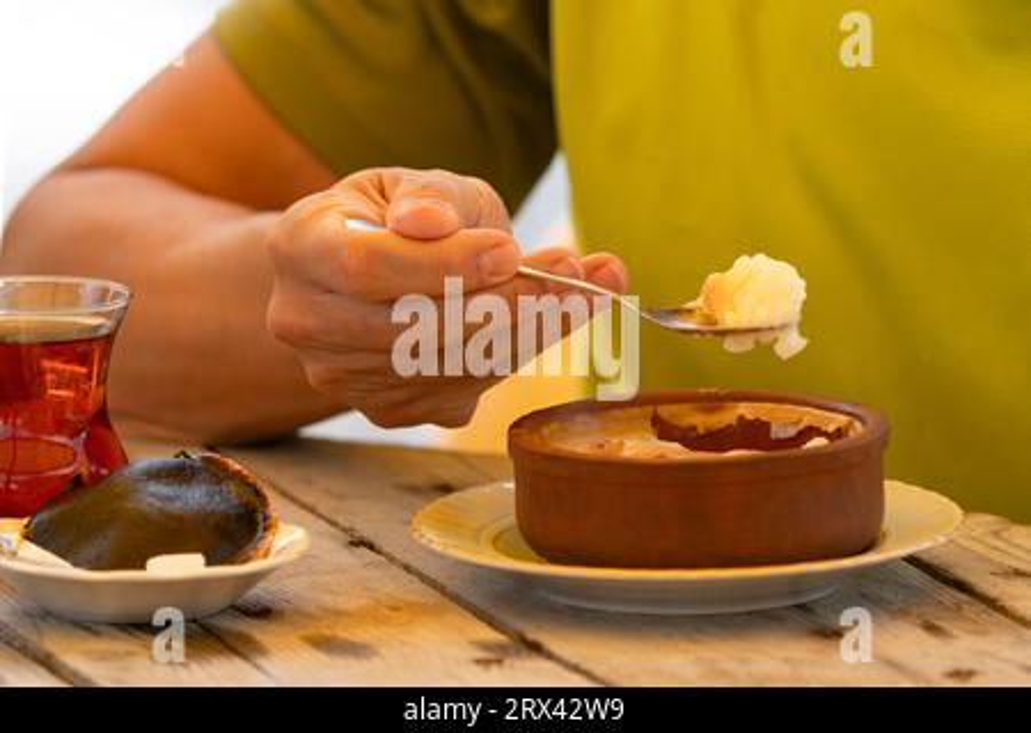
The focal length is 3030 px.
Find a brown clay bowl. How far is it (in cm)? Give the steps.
Pixel: (697, 491)
Endpoints: (518, 495), (880, 491)
Size in pixels = sqrt((880 - 518)**2 + (495 - 491)**2) = 362 px
Actual size ~ 10.2 cm
Distance = focal length * actual size / size in pixels = 3030 * 10.2 / 362 = 85.4 cm
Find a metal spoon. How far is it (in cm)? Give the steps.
Pixel: (656, 317)
Endpoints: (349, 221), (789, 326)
Size in pixels = sqrt((789 - 349)**2 + (326 - 221)**2) = 452 px
Actual size ~ 14.1 cm
Distance = focal length * actual size / size in pixels = 3030 * 14.1 / 452 = 94.5 cm
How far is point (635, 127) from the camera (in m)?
1.223
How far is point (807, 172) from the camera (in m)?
1.165
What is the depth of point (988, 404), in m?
1.125
